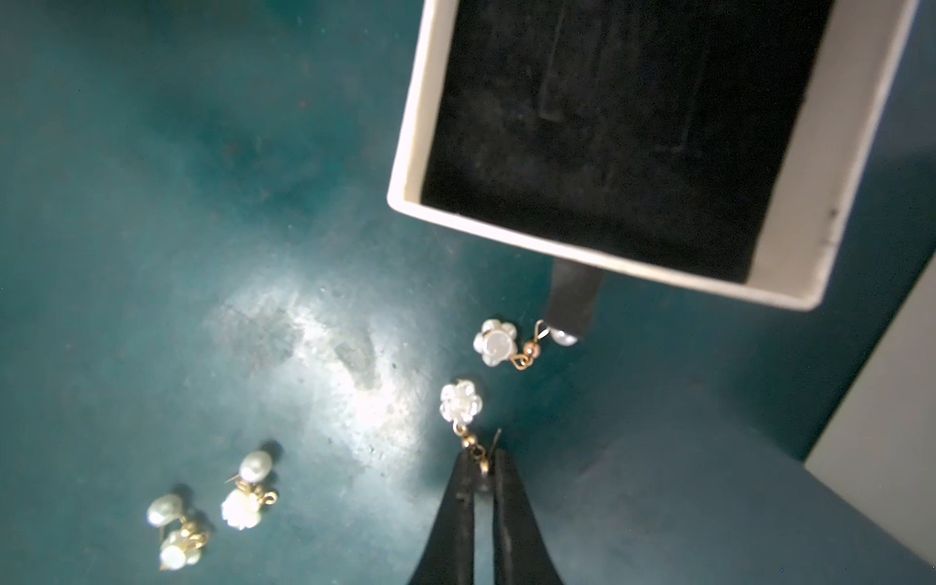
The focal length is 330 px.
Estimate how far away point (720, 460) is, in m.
0.10
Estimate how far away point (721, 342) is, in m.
0.09
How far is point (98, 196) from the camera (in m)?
0.10
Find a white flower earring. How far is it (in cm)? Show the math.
Location: (242, 506)
Edges: (233, 477), (270, 505)
Apparent size = √((270 - 233)² + (505 - 477)²) = 46 px
True size ≈ 1.4 cm
Depth = focal length × true size / apparent size = 330 × 1.4 / 46 = 10.0 cm
